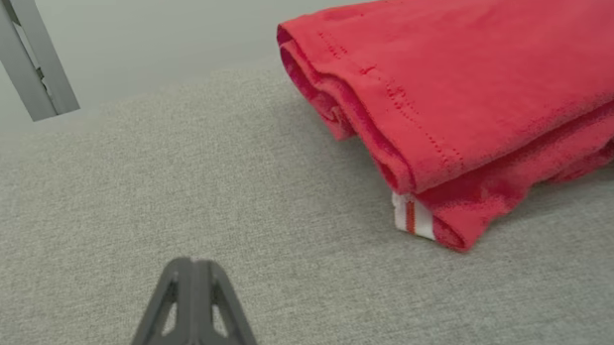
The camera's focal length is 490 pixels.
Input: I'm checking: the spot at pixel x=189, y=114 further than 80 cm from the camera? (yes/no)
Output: no
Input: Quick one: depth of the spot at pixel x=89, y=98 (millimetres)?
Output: approx. 684 mm
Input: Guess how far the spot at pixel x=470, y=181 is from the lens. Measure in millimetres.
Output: approx. 213 mm
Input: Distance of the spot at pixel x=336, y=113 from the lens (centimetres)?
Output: approx. 23.9 cm
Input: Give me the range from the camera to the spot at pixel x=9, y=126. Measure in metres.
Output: approx. 0.664 m
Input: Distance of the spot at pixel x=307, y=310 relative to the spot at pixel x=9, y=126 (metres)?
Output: approx. 0.657 m
